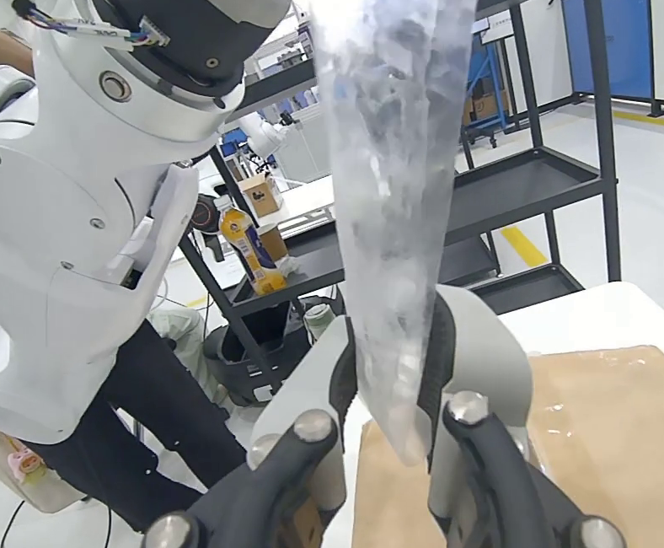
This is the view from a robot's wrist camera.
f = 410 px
the camera and the point at (164, 1) more than 7 centimetres apart? yes
What's the depth to the point at (490, 379)? Answer in a sentence. From the lens, the point at (490, 379) is about 8.7 centimetres away.
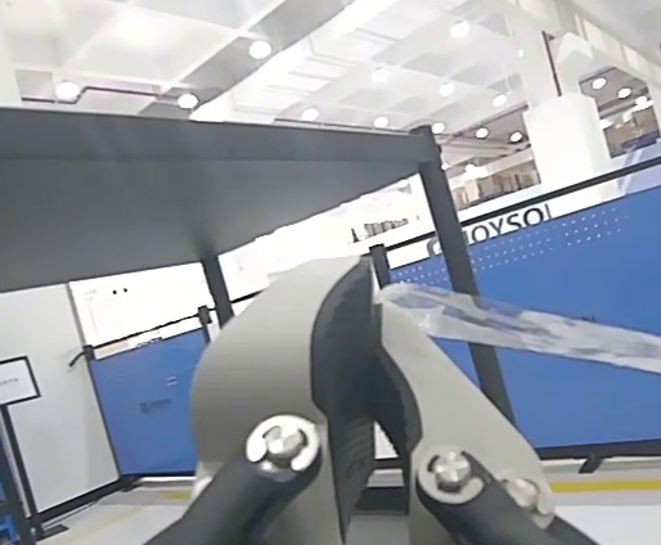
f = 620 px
the camera and the point at (244, 5) more than 600 centimetres apart? no
What's the depth to the point at (122, 309)? Answer in a sentence. From the lens, the point at (122, 309) is about 459.5 centimetres away.
